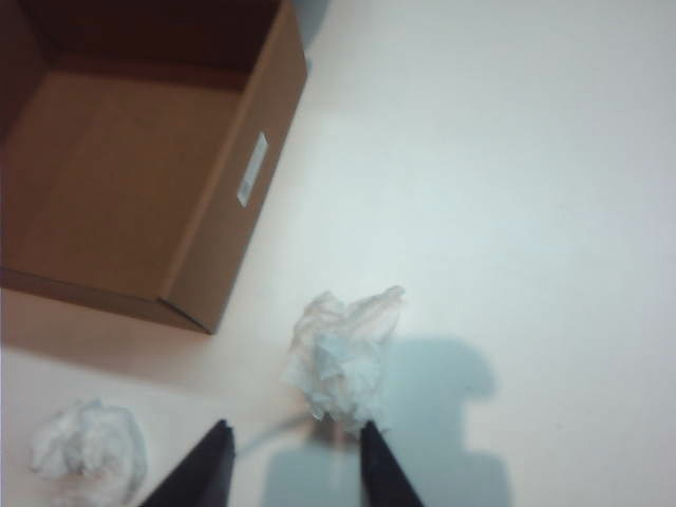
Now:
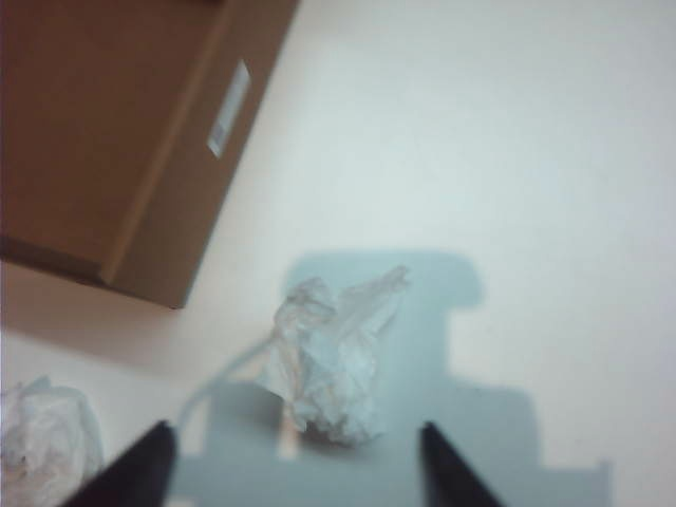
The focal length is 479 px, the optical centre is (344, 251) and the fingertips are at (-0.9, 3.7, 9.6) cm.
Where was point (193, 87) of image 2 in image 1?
[226, 150]
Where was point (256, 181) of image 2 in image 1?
[274, 225]
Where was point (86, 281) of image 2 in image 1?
[135, 315]
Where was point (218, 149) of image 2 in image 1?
[244, 199]
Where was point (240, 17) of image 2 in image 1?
[260, 99]
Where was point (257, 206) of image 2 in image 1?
[276, 245]
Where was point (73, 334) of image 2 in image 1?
[123, 361]
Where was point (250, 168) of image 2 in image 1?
[270, 216]
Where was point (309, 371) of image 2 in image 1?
[323, 362]
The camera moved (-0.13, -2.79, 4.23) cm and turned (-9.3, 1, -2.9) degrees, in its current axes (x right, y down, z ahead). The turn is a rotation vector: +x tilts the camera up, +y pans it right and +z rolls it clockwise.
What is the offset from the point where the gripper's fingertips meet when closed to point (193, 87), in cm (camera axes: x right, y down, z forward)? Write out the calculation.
In image 1: (226, 150)
Lens distortion: small
Corrected for the turn = (226, 150) rotated by (9.3, -1, 2.9) degrees = (218, 58)
Parallax in y = 58 - 87 = -29 px
Pixels from centre = 58 - 251 = -193 px
Depth = (focal length * move down - pixels from centre * move ahead) / parallax = (479 * (-2.79) - (-193) * 4.23) / (-29) = (-1336.41 - (-816.39)) / (-29) = -520.02 / (-29) = 17.9 cm
Right of the camera = (x - centre x) * depth / focal length = (193 - 344) * 17.9 / 479 = -5.6 cm
Down from the camera = (y - centre y) * depth / focal length = (87 - 251) * 17.9 / 479 = -6.1 cm
From the fingertips = (right, down, depth) - fingertips = (-5.6, -6.1, 17.9) - (-0.9, 3.7, 9.6) = (-4.7, -9.8, 8.3) cm
Between the fingers? no
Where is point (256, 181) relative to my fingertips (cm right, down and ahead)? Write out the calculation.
In image 1: (274, 225)
Lens distortion: small
Corrected for the turn = (274, 225) rotated by (9.3, -1, 2.9) degrees = (267, 142)
Parallax in y = 142 - 181 = -39 px
Pixels from centre = 142 - 251 = -109 px
Depth = (focal length * move down - pixels from centre * move ahead) / parallax = (479 * (-2.79) - (-109) * 4.23) / (-39) = (-1336.41 - (-461.07)) / (-39) = -875.34 / (-39) = 22.4 cm
Right of the camera = (x - centre x) * depth / focal length = (256 - 344) * 22.4 / 479 = -4.1 cm
Down from the camera = (y - centre y) * depth / focal length = (181 - 251) * 22.4 / 479 = -3.3 cm
From the fingertips = (right, down, depth) - fingertips = (-4.1, -3.3, 22.4) - (-0.9, 3.7, 9.6) = (-3.2, -7.0, 12.8) cm
Between the fingers? no
